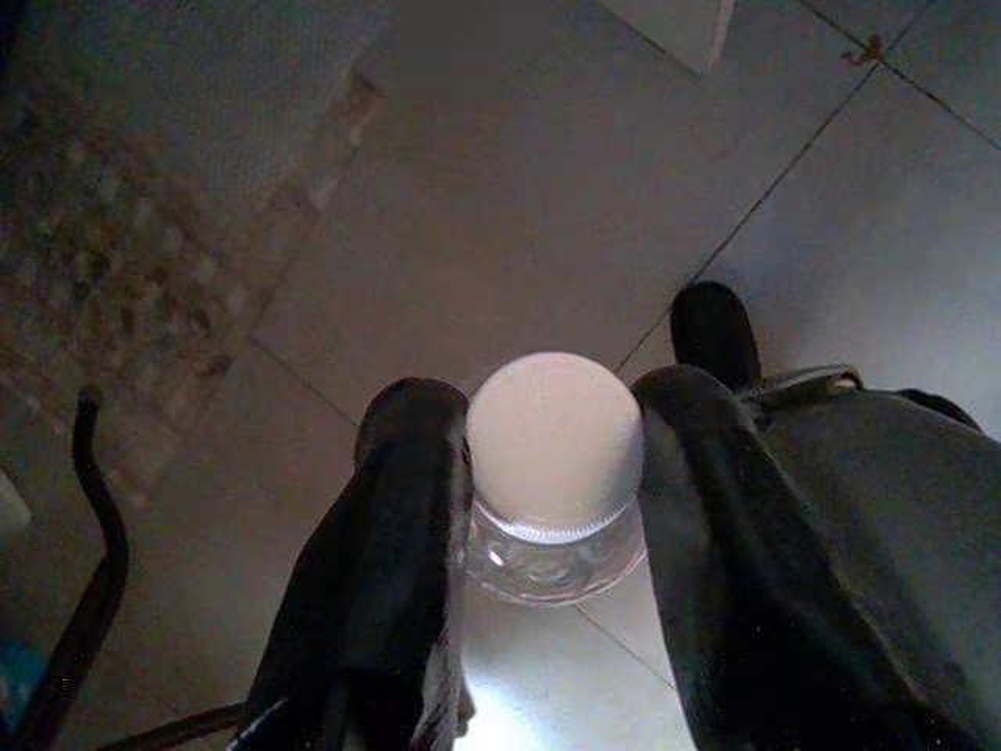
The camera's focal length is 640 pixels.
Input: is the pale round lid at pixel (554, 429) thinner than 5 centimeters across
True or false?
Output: True
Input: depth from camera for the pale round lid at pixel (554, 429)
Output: 3.6 inches
